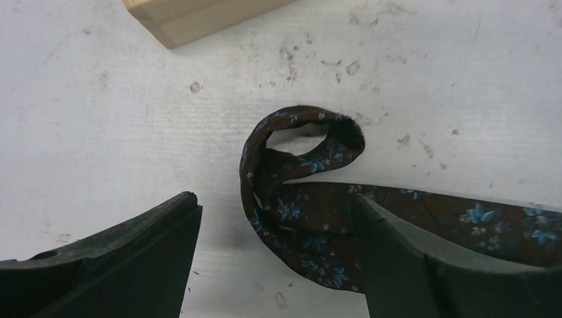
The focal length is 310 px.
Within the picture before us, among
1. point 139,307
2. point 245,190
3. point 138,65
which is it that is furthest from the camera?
point 138,65

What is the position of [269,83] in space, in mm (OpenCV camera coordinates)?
(-7, -48, 195)

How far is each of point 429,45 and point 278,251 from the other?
15.8cm

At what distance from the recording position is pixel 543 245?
7.05 inches

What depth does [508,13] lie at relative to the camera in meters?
0.194

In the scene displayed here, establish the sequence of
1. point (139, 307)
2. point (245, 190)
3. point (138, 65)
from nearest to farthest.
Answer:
point (139, 307) → point (245, 190) → point (138, 65)

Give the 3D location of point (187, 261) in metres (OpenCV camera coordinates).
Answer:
(-0.040, 0.044, 0.131)

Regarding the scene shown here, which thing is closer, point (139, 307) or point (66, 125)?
point (139, 307)

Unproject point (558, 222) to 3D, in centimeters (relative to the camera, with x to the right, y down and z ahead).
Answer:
(16.5, 3.8, 18.0)

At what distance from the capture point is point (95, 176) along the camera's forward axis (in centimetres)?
19.5

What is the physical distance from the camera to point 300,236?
0.185 metres

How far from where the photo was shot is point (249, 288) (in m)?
0.194

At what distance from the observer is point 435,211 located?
7.20 inches

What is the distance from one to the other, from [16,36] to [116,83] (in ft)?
0.229

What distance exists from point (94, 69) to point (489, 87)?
25.1 centimetres

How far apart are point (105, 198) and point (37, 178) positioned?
0.046 m

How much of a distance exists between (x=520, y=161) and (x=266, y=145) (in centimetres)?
16.2

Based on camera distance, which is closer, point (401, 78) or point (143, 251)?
point (143, 251)

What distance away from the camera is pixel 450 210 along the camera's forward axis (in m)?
0.183

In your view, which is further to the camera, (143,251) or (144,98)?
(144,98)

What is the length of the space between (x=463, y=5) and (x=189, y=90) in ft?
0.596

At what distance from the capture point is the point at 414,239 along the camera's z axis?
0.284 feet

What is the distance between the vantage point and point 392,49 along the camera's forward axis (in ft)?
0.638
